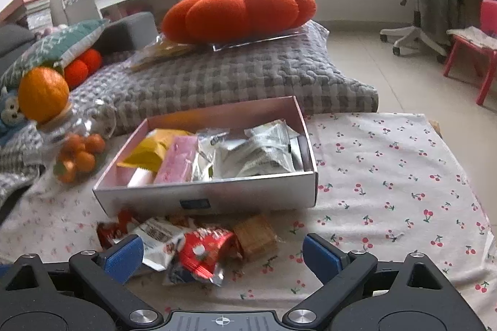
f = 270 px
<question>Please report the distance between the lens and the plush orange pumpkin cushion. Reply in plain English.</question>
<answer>The depth is 18.2 inches.</answer>
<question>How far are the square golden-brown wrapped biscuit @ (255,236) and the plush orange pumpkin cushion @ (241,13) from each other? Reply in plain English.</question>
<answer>roughly 16.7 inches</answer>
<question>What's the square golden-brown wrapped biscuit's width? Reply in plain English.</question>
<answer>Around 1.4 inches, I'd say.</answer>
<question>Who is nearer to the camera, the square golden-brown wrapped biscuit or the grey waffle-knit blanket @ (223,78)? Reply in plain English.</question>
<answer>The square golden-brown wrapped biscuit is closer.</answer>
